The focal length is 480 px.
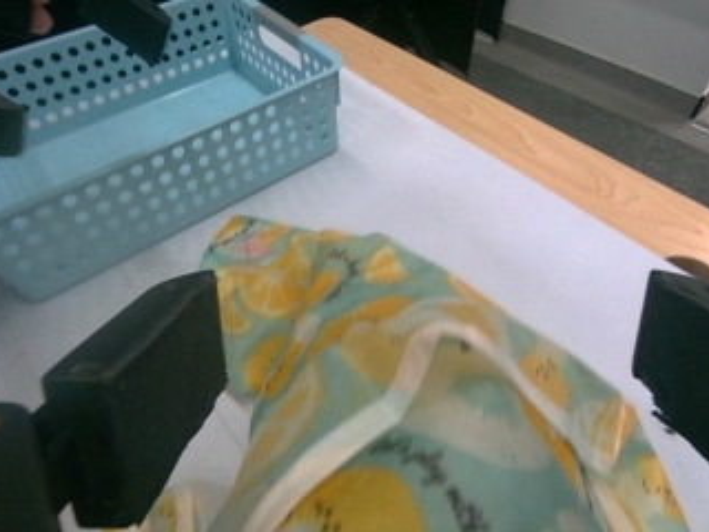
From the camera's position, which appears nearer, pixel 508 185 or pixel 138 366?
pixel 138 366

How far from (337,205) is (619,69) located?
1.606 m

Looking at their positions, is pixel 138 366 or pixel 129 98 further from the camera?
pixel 129 98

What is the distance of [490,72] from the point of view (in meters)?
1.716

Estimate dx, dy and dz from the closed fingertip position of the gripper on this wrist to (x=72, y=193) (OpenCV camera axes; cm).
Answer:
(-19.3, -5.2, 20.1)

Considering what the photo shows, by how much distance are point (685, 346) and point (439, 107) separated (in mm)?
470

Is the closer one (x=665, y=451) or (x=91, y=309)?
(x=665, y=451)

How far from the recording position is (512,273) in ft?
1.103

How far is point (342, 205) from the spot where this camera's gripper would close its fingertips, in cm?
28.8

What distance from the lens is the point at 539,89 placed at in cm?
162.9

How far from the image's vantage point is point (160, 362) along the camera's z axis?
71mm

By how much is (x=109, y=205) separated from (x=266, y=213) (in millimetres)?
112

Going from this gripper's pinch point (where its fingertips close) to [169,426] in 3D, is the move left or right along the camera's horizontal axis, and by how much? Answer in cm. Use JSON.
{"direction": "left", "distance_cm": 4.4}

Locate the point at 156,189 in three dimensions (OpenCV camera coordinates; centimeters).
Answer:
(-13.8, -5.4, 34.6)

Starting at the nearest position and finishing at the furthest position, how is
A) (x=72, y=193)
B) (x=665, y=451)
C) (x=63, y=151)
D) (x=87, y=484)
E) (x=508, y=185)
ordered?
(x=87, y=484)
(x=665, y=451)
(x=72, y=193)
(x=508, y=185)
(x=63, y=151)

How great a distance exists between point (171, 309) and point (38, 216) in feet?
0.945

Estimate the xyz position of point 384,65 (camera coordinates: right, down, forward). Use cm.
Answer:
(3.6, -23.8, 57.0)

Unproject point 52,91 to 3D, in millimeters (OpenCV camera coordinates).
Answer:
(-271, -156, 448)

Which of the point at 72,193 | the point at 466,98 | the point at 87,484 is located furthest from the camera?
the point at 466,98

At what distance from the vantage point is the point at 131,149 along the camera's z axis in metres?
0.457

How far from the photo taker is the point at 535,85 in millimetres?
1648

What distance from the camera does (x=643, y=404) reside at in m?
0.272

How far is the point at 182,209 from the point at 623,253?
329mm

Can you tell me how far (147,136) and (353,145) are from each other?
7.78 inches

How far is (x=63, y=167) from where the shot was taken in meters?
0.446

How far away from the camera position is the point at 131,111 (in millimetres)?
493

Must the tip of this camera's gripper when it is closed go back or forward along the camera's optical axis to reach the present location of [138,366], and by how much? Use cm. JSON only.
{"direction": "back", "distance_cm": 4.5}
